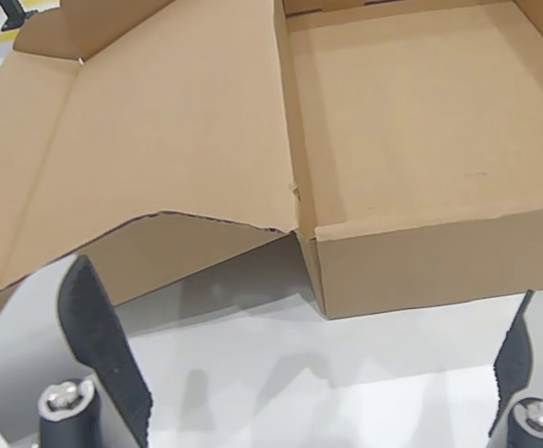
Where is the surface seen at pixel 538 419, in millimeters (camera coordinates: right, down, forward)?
(50, 36, 76)

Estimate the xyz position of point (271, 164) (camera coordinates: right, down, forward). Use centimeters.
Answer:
(0.0, -2.7, 20.6)

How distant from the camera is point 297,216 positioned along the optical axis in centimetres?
18.0

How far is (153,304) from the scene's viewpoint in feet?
0.819

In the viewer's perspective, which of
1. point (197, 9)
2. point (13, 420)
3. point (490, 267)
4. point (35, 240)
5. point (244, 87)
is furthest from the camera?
point (197, 9)

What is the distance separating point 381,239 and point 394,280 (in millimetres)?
34

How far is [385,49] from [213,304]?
0.860 ft

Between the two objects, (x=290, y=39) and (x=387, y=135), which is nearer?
(x=387, y=135)

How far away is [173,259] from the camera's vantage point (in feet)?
0.606

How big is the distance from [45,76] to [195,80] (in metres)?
0.205

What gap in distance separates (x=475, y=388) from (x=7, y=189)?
34.3 cm

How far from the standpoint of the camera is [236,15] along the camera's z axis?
0.322 m

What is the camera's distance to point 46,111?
0.401 metres

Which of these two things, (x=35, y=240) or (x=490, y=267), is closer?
(x=490, y=267)

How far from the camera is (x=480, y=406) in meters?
0.187

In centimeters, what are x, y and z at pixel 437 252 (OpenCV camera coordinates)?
(6.9, 1.2, 18.2)

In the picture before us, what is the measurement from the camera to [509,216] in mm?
167

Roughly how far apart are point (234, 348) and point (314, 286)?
58 mm

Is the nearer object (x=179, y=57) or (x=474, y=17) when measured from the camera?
(x=179, y=57)

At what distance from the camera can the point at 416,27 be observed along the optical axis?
391 millimetres

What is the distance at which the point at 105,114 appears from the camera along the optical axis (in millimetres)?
355

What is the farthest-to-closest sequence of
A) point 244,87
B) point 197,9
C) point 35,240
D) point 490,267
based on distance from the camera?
1. point 197,9
2. point 35,240
3. point 244,87
4. point 490,267

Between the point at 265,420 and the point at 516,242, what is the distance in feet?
0.447
